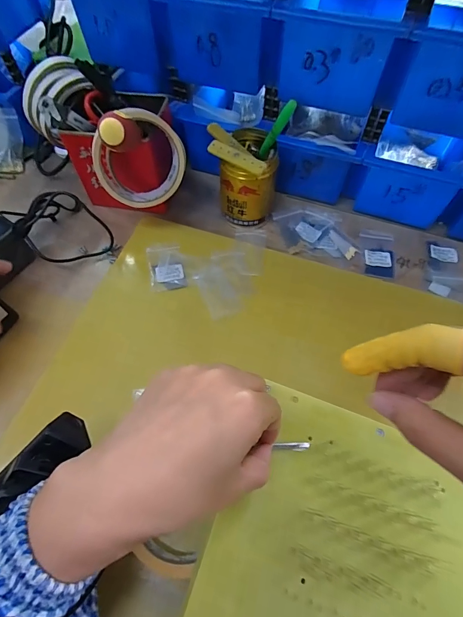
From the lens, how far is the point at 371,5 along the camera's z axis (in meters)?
0.39

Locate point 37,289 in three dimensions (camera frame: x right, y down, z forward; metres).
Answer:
(-0.221, -0.021, 0.377)

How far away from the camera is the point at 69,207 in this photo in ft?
1.39

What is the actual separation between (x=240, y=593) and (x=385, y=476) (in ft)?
0.41

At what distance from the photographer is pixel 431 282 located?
0.38 m

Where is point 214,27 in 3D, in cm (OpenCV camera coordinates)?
(-1.7, -26.3, 32.5)

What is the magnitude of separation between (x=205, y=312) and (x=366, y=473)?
0.20 m

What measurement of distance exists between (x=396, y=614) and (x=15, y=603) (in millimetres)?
215

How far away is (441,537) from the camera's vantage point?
0.734 feet

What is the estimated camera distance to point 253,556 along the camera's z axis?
207 mm

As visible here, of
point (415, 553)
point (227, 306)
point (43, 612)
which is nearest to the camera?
point (43, 612)

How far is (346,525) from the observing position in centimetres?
22.2

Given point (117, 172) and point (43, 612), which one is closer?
point (43, 612)

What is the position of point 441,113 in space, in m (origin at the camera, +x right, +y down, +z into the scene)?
(0.190, -0.176, 0.316)

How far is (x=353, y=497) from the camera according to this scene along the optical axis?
231 millimetres

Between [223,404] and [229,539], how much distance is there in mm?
108

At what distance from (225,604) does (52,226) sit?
0.42m

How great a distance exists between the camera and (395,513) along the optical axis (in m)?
0.23

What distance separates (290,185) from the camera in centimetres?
43.3

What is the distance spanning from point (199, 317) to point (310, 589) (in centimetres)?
23.5

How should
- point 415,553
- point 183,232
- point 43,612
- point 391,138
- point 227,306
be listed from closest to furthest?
point 43,612
point 415,553
point 227,306
point 183,232
point 391,138

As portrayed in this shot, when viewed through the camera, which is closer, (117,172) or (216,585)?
(216,585)

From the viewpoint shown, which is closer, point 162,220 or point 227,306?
point 227,306
